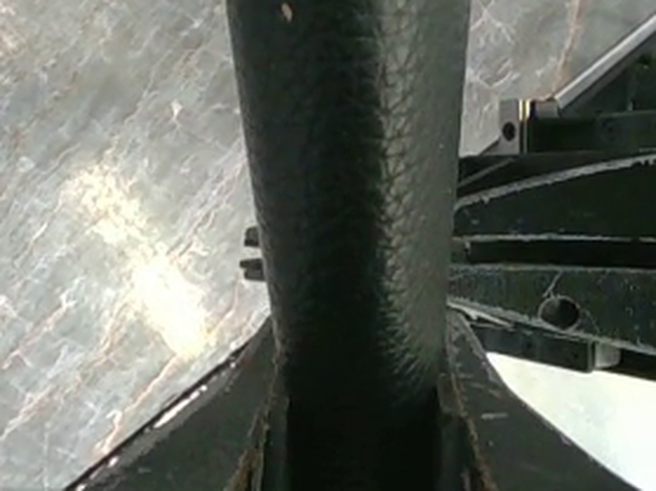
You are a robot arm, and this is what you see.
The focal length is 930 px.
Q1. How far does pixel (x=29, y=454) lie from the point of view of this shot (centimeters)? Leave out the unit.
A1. 42.9

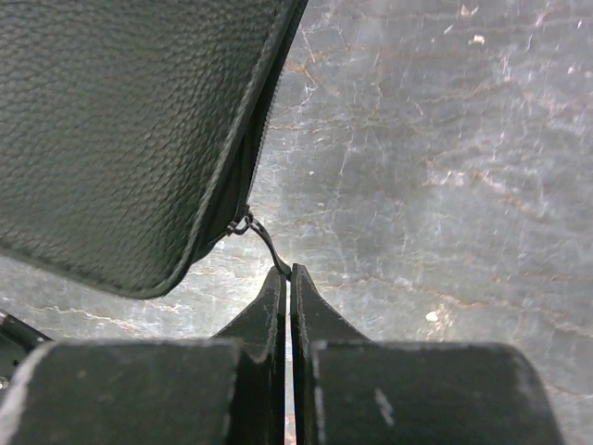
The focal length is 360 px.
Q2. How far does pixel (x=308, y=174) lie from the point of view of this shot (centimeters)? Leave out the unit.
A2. 28.4

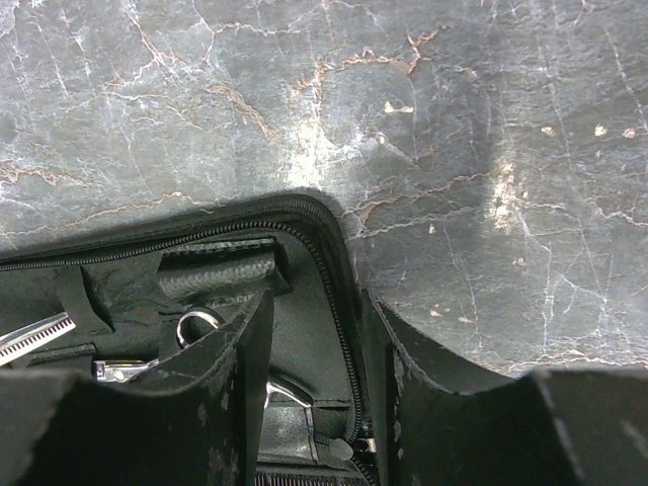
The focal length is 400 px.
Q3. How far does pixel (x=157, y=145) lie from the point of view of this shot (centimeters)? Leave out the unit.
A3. 15.6

